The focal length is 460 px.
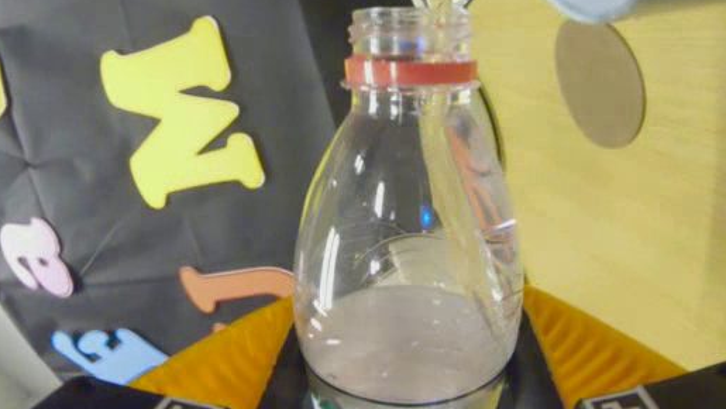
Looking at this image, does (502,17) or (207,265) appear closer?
(502,17)

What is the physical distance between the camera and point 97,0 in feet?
2.46

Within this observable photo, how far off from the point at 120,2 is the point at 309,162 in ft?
1.76

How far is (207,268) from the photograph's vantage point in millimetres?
957

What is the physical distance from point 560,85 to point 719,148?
172 millimetres

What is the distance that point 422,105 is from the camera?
100 mm

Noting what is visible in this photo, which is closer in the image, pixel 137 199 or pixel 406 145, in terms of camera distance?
pixel 406 145

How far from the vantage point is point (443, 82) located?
0.323 feet

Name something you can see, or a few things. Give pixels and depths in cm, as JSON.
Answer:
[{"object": "bottle", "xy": [406, 264], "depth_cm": 10.2}, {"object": "round coaster", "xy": [598, 85], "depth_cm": 27.9}]

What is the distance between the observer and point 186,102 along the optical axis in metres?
0.82

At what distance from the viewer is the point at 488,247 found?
0.346 ft

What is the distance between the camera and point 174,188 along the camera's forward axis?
35.17 inches

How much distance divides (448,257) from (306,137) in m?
0.75

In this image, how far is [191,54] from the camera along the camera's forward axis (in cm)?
78.6

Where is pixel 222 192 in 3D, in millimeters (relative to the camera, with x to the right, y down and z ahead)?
(-278, -18, 887)

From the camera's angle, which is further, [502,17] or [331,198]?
[502,17]

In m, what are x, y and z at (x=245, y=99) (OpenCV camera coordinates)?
(-0.218, -0.213, 0.812)

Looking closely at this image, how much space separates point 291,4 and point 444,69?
0.76 metres
